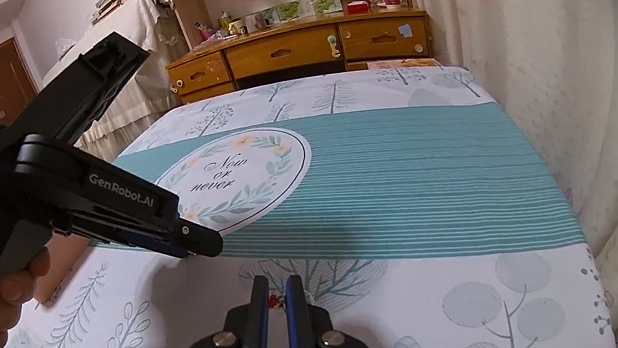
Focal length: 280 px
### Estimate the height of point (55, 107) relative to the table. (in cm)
Approx. 15.1 cm.

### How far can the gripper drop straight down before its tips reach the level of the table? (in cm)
Approx. 3.8 cm.

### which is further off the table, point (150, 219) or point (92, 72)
Point (92, 72).

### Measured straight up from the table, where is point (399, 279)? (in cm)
Approx. 0.0 cm.

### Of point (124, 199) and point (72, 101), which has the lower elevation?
Point (124, 199).

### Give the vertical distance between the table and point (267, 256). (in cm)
Approx. 0.0 cm.

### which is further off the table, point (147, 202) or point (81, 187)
Point (81, 187).

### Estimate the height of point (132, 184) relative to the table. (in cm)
Approx. 10.2 cm.

